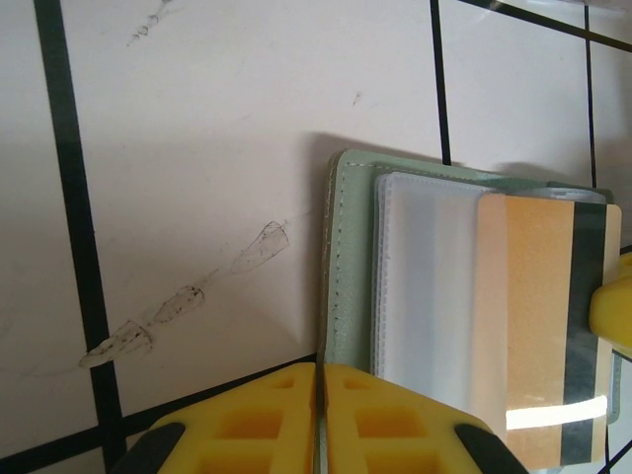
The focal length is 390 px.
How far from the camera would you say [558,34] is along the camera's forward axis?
6.15 inches

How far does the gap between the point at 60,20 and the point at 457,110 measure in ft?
0.35

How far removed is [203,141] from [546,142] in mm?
136

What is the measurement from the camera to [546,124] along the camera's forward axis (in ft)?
0.50

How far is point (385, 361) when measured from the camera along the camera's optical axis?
0.320 ft

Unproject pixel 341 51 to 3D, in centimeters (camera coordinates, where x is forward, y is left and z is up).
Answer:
(9.9, -0.7, 4.8)

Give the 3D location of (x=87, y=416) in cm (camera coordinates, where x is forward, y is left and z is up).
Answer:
(7.0, 4.1, -3.2)

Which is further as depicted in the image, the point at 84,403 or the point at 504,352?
the point at 504,352

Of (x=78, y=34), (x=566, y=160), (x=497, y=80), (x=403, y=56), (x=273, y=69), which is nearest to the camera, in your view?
(x=78, y=34)

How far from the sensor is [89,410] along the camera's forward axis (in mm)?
70

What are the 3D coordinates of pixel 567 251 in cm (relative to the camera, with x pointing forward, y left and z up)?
(12.6, -8.2, -0.4)

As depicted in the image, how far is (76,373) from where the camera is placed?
69 mm

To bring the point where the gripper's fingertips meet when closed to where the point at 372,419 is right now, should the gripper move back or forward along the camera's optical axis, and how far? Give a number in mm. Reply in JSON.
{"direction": "back", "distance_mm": 23}

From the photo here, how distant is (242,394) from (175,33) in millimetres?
72

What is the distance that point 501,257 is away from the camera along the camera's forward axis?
116mm

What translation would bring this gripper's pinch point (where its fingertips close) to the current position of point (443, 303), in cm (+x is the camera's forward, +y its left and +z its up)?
(1.2, -3.4, 1.7)

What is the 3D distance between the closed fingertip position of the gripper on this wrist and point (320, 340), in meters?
0.01

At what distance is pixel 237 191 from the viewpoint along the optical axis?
0.09m

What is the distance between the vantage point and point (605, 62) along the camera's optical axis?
0.589 feet

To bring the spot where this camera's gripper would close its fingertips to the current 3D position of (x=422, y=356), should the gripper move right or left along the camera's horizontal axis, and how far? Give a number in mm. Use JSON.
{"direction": "right", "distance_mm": 27}

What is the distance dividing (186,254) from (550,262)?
0.11 m

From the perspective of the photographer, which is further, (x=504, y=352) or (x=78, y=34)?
(x=504, y=352)

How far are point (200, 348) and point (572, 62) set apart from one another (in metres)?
0.18

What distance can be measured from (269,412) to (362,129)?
0.07 metres

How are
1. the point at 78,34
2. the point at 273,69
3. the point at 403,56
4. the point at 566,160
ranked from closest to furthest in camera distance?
1. the point at 78,34
2. the point at 273,69
3. the point at 403,56
4. the point at 566,160

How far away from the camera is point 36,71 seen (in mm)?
65
